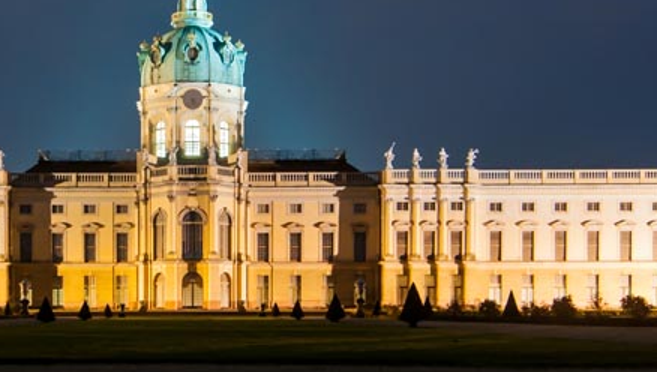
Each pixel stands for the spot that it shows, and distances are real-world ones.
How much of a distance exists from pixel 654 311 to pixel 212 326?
87.8ft

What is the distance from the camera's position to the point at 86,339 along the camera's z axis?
129 feet

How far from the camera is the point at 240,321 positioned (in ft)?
202

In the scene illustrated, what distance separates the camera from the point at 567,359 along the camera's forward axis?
2969 centimetres

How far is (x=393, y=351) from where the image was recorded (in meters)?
32.5

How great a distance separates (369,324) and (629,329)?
31.5ft

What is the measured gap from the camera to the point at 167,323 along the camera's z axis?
58466 mm

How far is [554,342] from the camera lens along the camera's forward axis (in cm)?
3790

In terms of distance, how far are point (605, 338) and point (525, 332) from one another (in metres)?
6.14

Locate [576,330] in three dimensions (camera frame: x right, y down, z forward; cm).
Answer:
(778, 455, 4991)

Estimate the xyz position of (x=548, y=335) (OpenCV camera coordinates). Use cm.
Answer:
(614, 419, 4448)

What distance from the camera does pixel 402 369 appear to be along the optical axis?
1057 inches

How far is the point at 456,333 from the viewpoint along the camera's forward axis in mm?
45141

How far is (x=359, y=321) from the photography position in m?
61.7

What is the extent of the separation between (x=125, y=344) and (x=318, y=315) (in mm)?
39666

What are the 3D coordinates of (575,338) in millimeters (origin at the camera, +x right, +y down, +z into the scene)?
(6479, 4012, 41837)

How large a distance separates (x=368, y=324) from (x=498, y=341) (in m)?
17.4

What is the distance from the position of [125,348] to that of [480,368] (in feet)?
32.5
